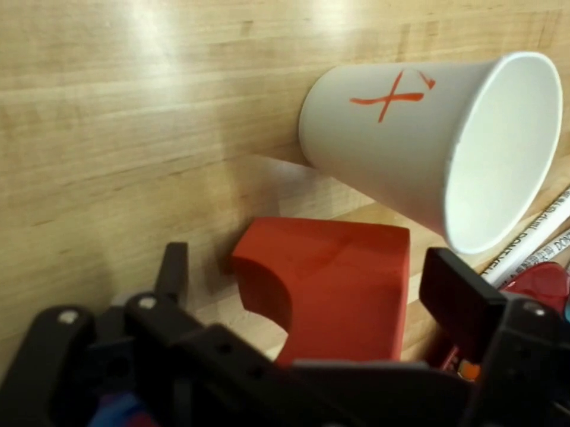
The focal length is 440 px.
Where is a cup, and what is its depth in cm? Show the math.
Pixel: (393, 131)
Edge pixels: (426, 62), (440, 234)
Size in pixels = √((440 - 426)² + (234 - 62)²) = 173 px
True size ≈ 6.8 cm
Distance = focal length · true size / size in pixels = 440 · 6.8 / 173 = 17.3 cm
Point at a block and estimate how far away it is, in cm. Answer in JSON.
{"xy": [346, 285], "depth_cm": 16.8}
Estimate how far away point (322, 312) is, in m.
0.160
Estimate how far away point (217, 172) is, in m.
0.205
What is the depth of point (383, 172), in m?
0.177
